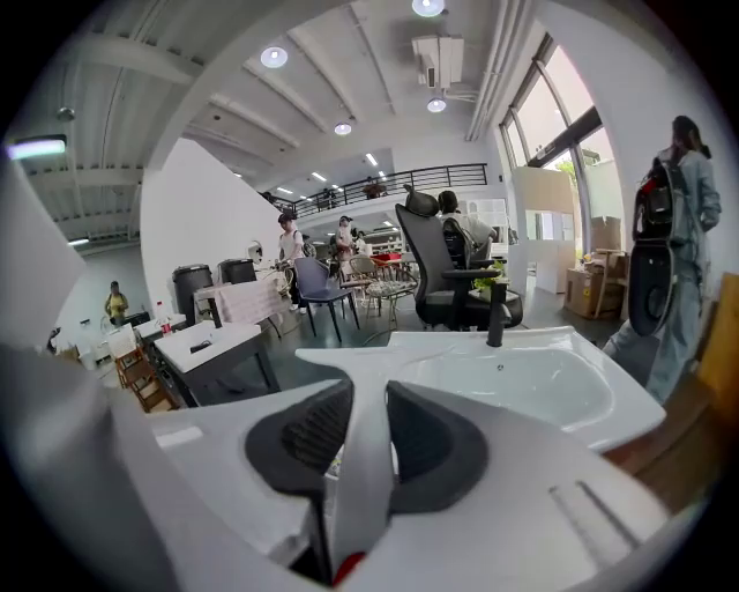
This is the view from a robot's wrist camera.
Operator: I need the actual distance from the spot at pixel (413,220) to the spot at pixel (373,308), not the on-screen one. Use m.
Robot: 1.70
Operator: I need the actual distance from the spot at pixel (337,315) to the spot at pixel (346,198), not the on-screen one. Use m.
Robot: 5.60
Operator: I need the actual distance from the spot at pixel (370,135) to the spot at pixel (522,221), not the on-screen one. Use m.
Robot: 5.82
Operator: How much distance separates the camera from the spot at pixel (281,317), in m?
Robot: 1.74
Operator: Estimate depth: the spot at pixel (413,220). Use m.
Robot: 0.95
